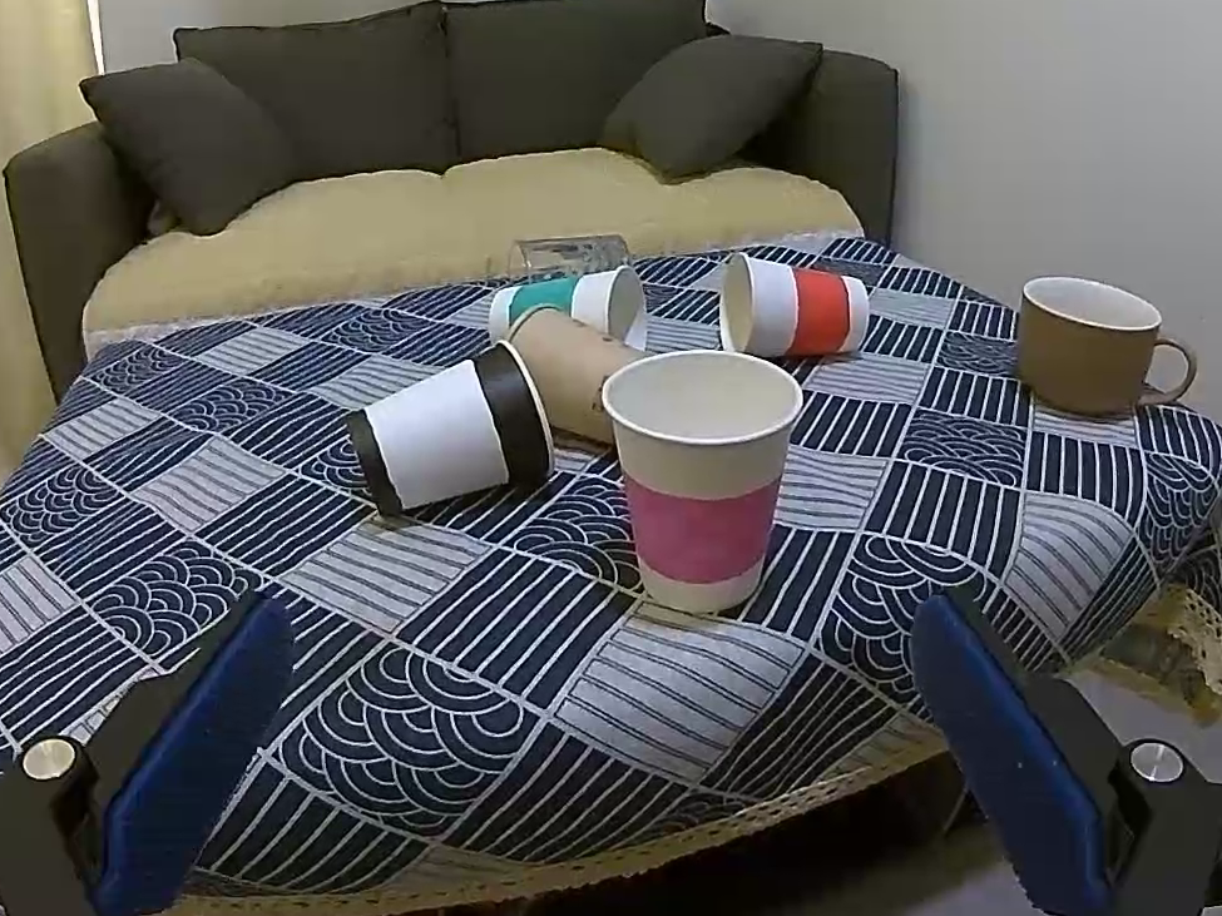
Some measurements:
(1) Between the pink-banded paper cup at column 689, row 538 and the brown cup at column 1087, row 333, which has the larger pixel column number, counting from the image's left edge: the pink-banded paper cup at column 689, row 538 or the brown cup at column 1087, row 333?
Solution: The brown cup.
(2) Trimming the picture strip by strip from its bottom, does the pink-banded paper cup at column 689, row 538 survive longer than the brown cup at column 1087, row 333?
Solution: No.
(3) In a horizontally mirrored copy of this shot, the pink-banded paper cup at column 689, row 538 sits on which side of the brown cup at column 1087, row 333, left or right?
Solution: Right.
